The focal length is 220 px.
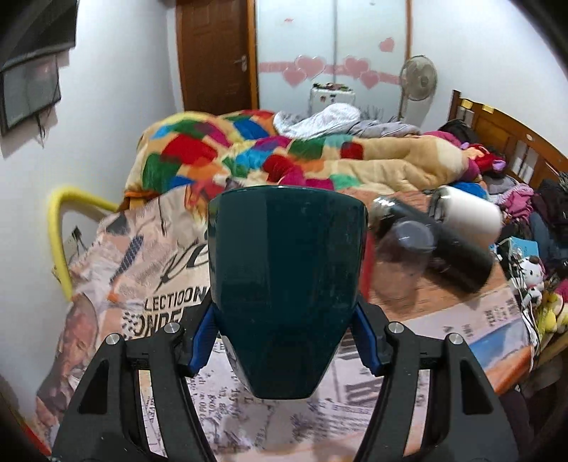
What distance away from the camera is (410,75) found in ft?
3.826

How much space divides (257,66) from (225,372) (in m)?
2.105

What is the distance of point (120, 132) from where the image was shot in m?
1.169

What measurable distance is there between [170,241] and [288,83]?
6.075 ft

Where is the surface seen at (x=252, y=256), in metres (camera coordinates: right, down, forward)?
(-0.012, 0.010, 0.082)

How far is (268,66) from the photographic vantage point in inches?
61.43

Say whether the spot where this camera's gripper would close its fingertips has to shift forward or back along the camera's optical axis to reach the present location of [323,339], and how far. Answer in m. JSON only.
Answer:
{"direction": "back", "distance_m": 0.042}

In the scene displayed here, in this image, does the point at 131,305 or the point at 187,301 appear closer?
the point at 187,301

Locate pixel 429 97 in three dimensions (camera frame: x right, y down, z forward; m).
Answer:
(1.310, -1.185, 1.379)

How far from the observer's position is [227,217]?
8.4cm

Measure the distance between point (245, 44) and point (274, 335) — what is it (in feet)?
8.996

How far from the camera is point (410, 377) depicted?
0.050 metres

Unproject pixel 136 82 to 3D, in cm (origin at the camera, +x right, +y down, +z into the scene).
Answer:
(-128.2, -126.9, 123.0)

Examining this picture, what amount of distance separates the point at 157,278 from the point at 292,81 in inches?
77.56

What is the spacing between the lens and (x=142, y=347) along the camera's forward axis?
0.065 meters

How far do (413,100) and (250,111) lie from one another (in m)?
1.409

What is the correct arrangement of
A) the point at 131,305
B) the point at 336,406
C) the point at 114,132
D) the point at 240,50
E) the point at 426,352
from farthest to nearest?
the point at 240,50
the point at 114,132
the point at 131,305
the point at 336,406
the point at 426,352

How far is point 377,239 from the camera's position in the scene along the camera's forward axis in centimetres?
28.7

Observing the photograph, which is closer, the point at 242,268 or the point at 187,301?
the point at 242,268

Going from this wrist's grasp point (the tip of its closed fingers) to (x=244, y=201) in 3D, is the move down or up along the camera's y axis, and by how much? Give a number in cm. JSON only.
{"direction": "up", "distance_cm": 4.5}

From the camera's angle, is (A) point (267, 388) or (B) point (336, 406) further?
(B) point (336, 406)

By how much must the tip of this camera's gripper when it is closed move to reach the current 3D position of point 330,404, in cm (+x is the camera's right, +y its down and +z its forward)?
(4.5, 13.6, 2.8)

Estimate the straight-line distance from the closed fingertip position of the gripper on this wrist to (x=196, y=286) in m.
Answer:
0.180

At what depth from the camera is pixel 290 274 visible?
0.266 ft

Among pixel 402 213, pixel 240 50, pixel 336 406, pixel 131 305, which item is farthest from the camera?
pixel 240 50

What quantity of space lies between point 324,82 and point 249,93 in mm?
970

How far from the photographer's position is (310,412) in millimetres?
155
